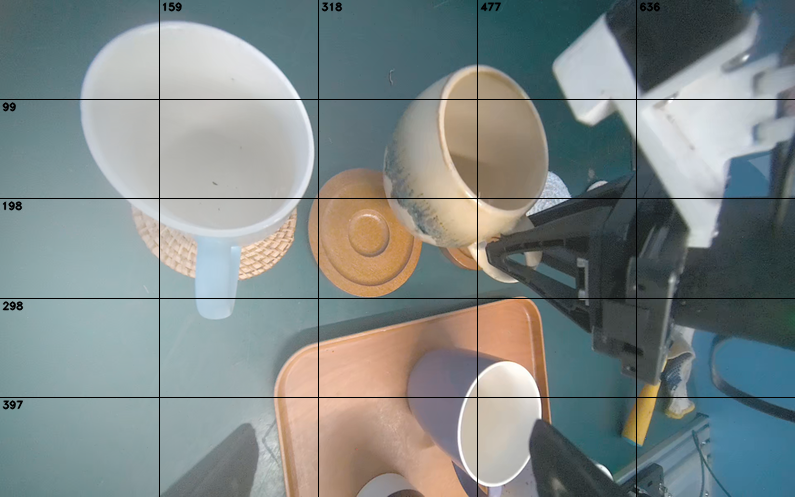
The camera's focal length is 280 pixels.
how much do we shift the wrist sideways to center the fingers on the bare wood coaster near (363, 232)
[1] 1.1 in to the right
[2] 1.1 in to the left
2

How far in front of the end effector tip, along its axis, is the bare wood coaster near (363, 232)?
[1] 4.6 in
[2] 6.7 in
2

